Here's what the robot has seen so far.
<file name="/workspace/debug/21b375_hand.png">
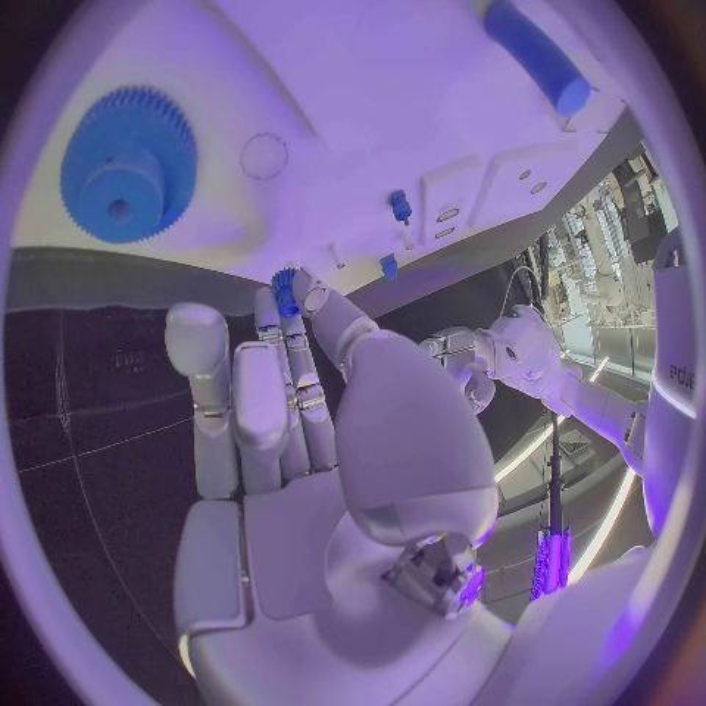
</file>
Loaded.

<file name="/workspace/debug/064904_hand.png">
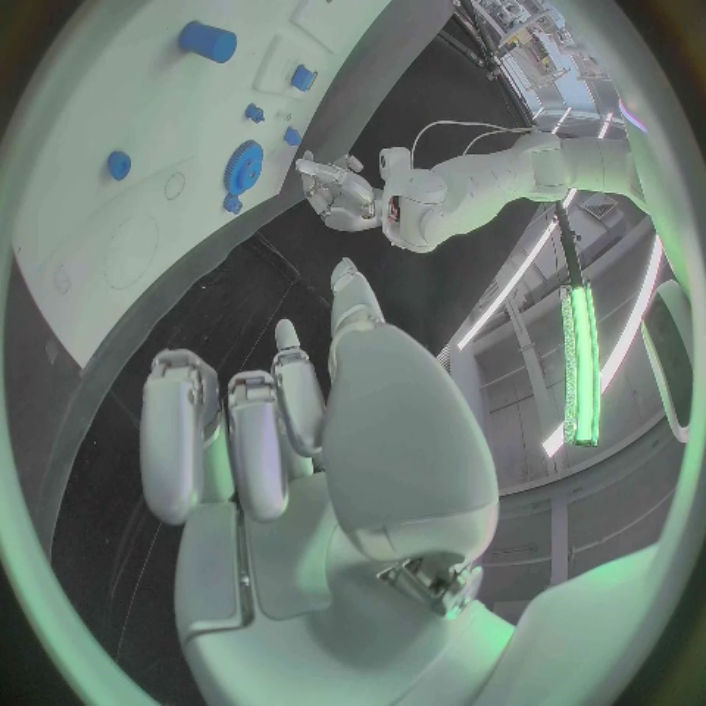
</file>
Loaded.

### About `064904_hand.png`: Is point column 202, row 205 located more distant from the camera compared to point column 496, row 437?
no

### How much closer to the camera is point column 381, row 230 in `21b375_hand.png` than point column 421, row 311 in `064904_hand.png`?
104.5cm

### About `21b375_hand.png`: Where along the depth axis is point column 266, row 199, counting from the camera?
10.0cm

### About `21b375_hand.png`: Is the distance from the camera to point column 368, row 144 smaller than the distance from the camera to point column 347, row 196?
yes

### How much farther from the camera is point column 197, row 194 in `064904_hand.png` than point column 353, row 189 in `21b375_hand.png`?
3.7cm

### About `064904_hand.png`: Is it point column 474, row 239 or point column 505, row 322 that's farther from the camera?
point column 505, row 322

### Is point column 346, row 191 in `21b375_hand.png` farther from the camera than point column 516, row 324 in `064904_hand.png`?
no

